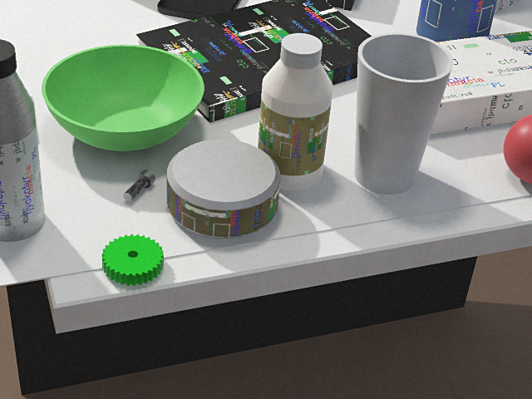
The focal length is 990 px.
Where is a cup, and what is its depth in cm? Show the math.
Pixel: (396, 107)
Opposite edges: (401, 192), (406, 33)
Span in pixels = sqrt((406 - 401)^2 + (192 - 33)^2) = 159 px
Actual span: about 12.4 cm
Distance = focal length * actual span / span in pixels = 990 * 12.4 / 159 = 77.2 cm
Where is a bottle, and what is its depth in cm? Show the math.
Pixel: (296, 112)
Opposite edges: (285, 190), (304, 33)
Span in pixels = sqrt((304 - 285)^2 + (190 - 33)^2) = 158 px
Actual span: about 12.4 cm
Distance = focal length * actual span / span in pixels = 990 * 12.4 / 158 = 77.7 cm
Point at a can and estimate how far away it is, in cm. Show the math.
Pixel: (223, 189)
Opposite edges: (167, 188), (278, 188)
Span in pixels = 278 - 167 = 111 px
Actual span: about 8.2 cm
Distance = focal length * actual span / span in pixels = 990 * 8.2 / 111 = 73.1 cm
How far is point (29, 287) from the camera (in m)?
1.578
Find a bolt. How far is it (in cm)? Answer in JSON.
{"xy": [140, 184], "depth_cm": 76.1}
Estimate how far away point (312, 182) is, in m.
0.785
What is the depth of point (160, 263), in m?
0.693
